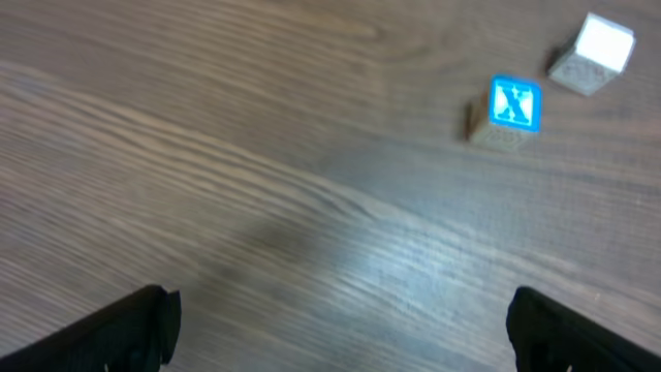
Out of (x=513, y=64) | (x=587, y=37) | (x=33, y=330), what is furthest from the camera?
(x=513, y=64)

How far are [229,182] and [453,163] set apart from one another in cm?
14.6

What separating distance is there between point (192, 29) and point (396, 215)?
0.200 m

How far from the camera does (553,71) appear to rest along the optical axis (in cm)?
23.4

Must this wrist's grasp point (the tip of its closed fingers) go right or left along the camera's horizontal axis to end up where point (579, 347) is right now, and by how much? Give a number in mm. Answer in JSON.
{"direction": "right", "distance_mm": 49}

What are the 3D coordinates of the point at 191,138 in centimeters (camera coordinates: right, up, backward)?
(-9.3, 3.2, -22.3)

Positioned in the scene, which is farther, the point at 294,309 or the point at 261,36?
the point at 261,36

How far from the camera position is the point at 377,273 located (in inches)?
7.91

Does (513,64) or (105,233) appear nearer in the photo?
(105,233)

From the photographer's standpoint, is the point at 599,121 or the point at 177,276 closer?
the point at 177,276

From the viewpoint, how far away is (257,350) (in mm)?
188

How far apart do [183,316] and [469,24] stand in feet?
0.922

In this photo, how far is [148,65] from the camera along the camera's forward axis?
0.238m

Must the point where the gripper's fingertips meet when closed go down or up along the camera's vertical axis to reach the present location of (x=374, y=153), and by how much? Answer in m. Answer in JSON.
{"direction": "up", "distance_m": 0.056}

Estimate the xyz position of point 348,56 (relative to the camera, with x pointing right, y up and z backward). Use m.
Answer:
(0.012, 0.095, -0.243)

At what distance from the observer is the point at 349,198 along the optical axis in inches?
8.40

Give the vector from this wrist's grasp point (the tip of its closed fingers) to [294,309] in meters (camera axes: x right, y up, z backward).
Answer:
(-0.021, -0.037, -0.099)

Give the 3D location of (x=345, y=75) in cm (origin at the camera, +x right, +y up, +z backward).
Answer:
(1.0, 7.9, -23.8)

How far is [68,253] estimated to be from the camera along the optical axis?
20.1 cm

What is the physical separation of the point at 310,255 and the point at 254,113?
0.103 m

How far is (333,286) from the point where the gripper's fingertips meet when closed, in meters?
0.106

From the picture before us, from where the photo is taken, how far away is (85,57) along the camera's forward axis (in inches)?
9.40

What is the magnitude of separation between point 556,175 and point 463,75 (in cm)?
9.2

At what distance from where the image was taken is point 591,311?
197 mm

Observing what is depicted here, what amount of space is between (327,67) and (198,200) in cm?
12.7

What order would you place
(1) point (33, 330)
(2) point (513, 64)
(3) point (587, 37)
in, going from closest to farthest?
(1) point (33, 330), (3) point (587, 37), (2) point (513, 64)

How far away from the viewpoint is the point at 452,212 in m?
0.212
